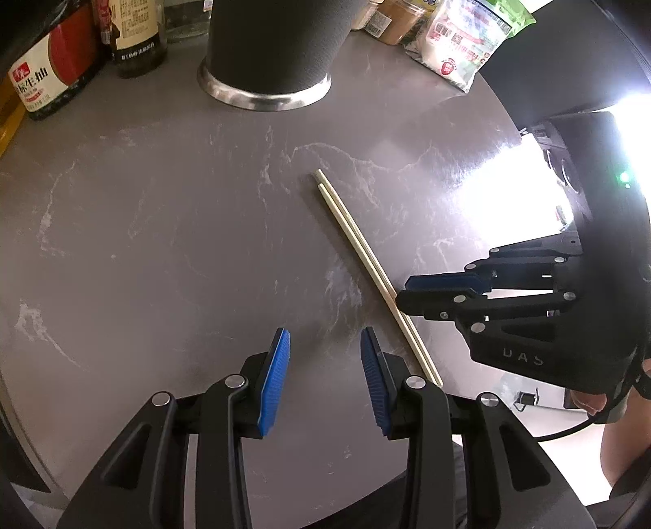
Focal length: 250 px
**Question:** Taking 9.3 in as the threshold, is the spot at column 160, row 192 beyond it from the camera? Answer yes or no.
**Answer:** No.

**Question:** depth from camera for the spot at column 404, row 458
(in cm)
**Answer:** 15.8

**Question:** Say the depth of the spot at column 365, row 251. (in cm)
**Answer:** 16.6

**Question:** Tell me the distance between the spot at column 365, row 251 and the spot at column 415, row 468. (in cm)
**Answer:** 13.5

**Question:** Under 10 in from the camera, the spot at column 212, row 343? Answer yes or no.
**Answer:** Yes.

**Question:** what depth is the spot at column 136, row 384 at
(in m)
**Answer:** 0.104

